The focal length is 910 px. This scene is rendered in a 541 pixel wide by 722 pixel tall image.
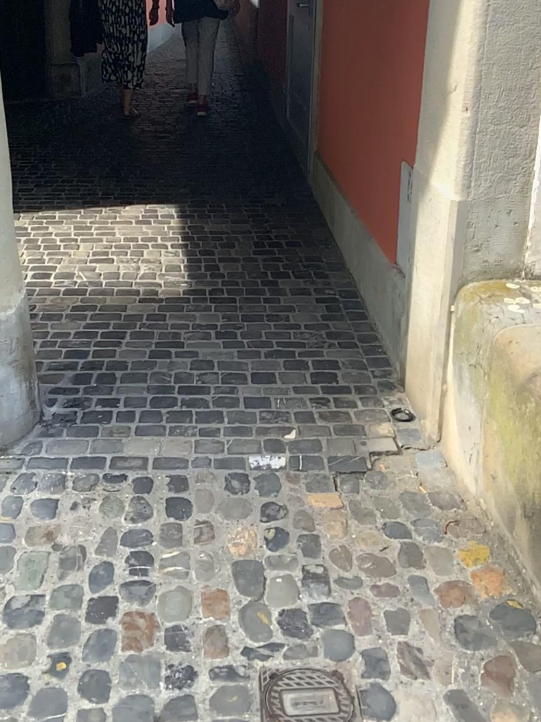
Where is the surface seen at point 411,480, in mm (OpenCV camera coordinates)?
(412, 345, 2698)

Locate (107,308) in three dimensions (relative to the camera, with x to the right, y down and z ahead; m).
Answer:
(-0.67, -0.21, 3.72)

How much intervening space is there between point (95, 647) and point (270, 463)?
0.86 meters

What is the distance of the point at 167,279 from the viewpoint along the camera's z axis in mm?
4030

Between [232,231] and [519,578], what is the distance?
110 inches

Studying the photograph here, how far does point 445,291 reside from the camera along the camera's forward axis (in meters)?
2.65

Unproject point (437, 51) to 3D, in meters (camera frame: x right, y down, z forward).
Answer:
(0.52, -0.95, 2.75)

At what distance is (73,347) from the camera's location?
338 centimetres

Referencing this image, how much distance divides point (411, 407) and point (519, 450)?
855mm

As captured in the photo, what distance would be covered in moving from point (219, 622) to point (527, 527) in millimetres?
755

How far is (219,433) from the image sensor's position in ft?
9.53

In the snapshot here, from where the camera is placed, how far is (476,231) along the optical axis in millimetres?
2580

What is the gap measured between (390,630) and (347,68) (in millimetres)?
2930

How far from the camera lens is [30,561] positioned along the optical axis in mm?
2320

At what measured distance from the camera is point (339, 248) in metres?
4.40

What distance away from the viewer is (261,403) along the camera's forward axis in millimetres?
3082

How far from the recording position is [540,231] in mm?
2595

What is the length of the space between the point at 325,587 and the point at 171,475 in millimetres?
630
